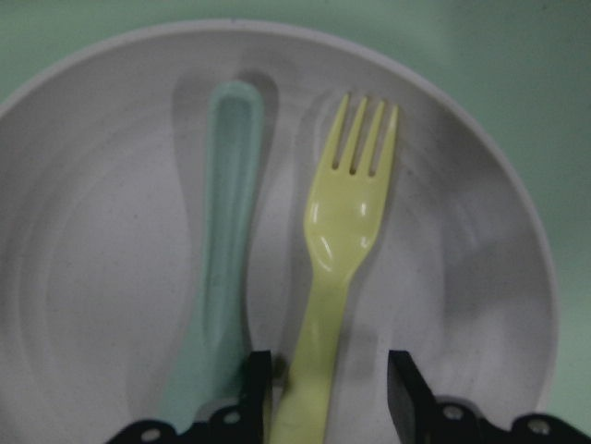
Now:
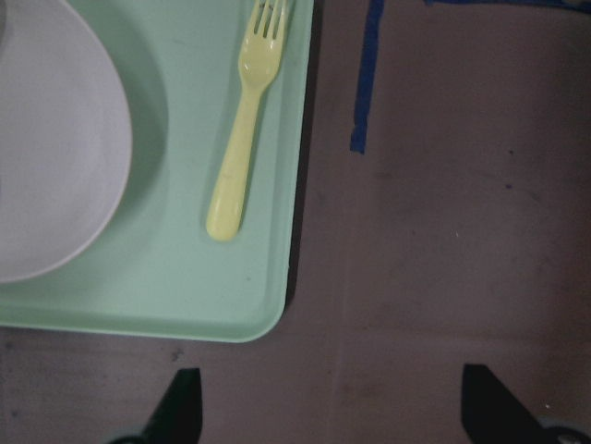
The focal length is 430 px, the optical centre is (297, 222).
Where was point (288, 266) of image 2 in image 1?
out of view
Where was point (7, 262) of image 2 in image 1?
out of view
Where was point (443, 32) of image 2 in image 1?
out of view
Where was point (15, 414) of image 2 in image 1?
out of view
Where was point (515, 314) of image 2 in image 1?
out of view
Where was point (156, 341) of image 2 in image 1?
out of view
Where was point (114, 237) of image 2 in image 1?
out of view
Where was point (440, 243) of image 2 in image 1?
out of view
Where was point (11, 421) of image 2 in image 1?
out of view
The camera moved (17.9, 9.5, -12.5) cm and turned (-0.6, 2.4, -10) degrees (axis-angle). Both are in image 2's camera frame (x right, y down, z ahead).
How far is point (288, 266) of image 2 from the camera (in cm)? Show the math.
Match in image 1: out of view, so can't triangulate
Depth ~ 30.6 cm
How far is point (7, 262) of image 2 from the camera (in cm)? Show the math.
Match in image 1: out of view, so can't triangulate
Depth ~ 30.2 cm
